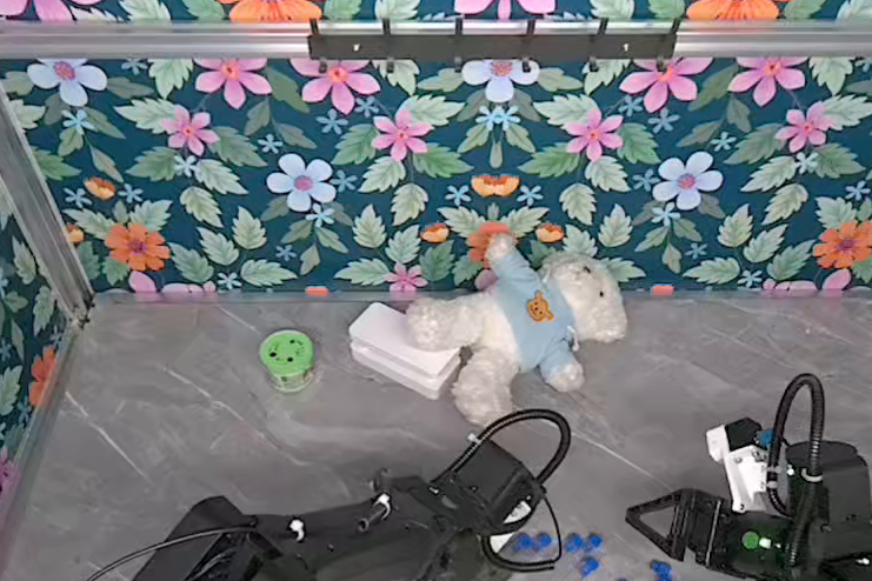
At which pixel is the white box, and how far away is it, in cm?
(380, 336), 112.2 cm
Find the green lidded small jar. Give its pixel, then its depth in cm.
(287, 356), 109.6 cm
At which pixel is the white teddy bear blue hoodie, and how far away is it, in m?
(528, 315), 1.093 m
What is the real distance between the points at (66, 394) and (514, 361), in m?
0.586
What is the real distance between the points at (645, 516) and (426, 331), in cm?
35.6
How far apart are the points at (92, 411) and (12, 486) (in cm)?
13.4
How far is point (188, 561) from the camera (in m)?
0.523
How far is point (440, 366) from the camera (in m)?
1.088
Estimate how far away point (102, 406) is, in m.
1.115
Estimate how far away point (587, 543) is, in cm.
97.8
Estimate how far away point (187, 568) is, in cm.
52.2
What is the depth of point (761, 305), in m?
1.228
